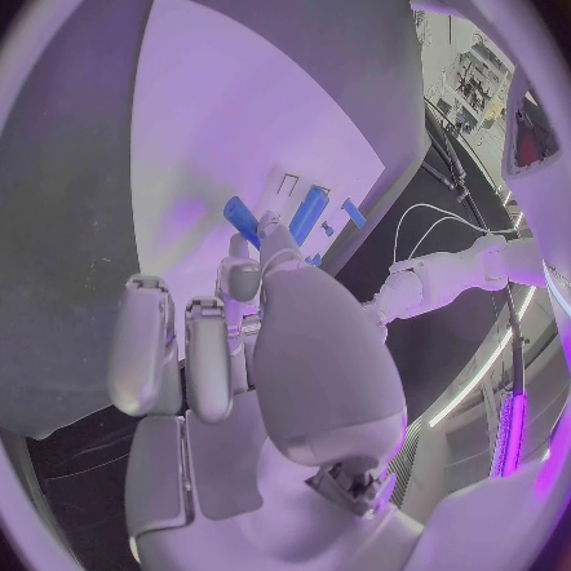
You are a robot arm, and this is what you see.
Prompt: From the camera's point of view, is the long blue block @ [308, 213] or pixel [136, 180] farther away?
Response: Seen from the camera, of pixel [136, 180] and the long blue block @ [308, 213] the further one is the long blue block @ [308, 213].

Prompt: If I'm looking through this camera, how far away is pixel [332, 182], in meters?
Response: The distance from the camera to pixel [332, 182] is 0.210 meters.

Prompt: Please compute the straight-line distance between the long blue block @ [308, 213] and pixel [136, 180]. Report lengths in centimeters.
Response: As the crow flies, the long blue block @ [308, 213] to pixel [136, 180] is 15.2 centimeters.

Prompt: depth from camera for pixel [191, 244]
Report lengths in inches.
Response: The z-distance from the camera to pixel [191, 244] is 5.3 inches.

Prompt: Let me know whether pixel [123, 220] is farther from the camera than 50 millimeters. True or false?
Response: true

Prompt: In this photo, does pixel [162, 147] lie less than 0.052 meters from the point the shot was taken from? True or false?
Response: false

